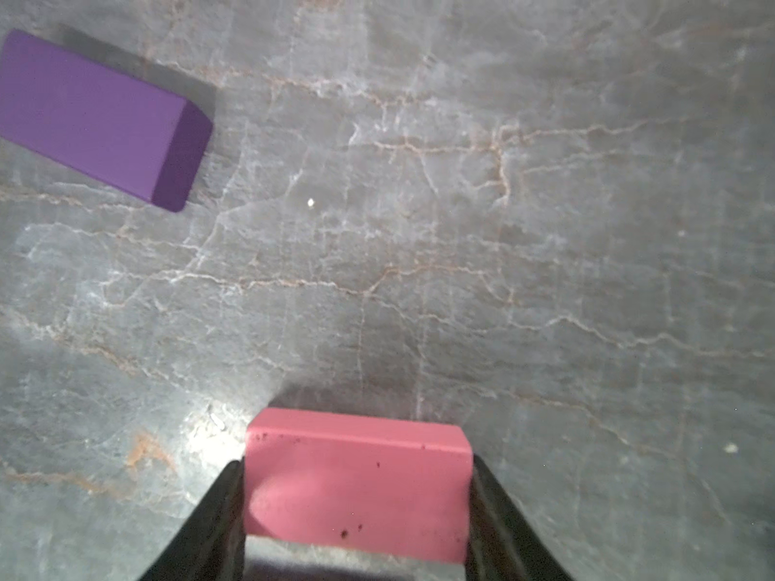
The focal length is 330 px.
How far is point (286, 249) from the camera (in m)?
0.103
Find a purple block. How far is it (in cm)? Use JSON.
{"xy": [98, 119], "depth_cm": 9.3}
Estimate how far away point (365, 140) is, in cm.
10.0
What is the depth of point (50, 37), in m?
0.110
